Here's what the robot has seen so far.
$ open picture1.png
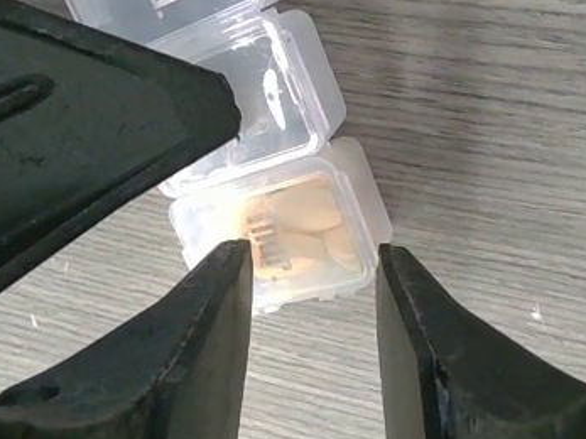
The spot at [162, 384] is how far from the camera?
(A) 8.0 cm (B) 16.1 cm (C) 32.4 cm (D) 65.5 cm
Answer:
(A)
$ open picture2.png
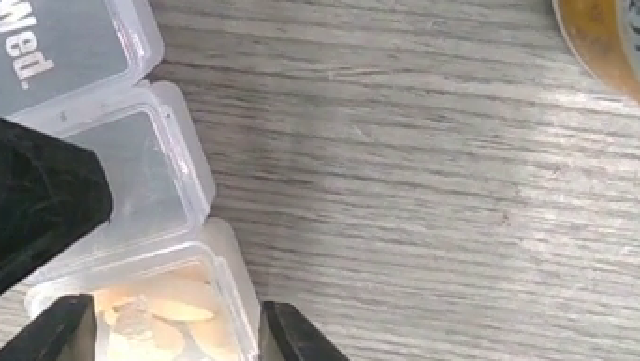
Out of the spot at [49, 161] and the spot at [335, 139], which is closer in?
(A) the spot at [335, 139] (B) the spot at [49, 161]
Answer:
(B)
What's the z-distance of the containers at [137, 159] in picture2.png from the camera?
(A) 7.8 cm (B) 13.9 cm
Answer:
(B)
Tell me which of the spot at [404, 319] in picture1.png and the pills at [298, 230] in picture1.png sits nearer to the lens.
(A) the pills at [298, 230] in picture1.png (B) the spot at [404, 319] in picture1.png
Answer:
(B)
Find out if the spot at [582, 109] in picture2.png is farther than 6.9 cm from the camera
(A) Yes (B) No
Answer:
(A)
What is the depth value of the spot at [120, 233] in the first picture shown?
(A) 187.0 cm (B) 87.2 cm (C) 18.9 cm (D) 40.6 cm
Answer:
(C)
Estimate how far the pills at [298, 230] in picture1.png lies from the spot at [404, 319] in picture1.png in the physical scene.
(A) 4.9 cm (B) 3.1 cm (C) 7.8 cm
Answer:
(A)
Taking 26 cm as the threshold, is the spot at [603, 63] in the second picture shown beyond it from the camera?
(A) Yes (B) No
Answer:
(B)
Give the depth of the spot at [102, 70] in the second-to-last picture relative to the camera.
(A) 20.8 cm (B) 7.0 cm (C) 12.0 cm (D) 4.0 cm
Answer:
(C)
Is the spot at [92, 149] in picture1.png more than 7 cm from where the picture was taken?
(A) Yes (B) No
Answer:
(A)
